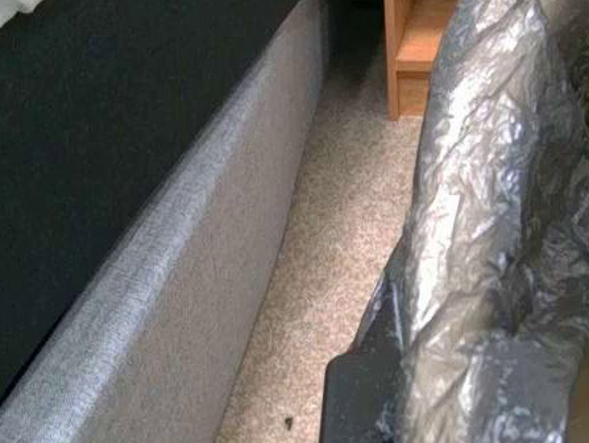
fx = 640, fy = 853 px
Relative to the camera, pixel (49, 185) sits at a depth of 0.375 m.
From where the picture was taken, pixel (23, 191) is about 0.360 m away.
The distance from the camera to pixel (314, 108) is 0.853 m.
Pixel (16, 190) lies at roughly 0.356 m from the camera.
The actual distance between pixel (16, 190) and pixel (70, 299) is close to 0.063 m.
The distance between the camera and pixel (41, 210) comes out to 0.372 m.
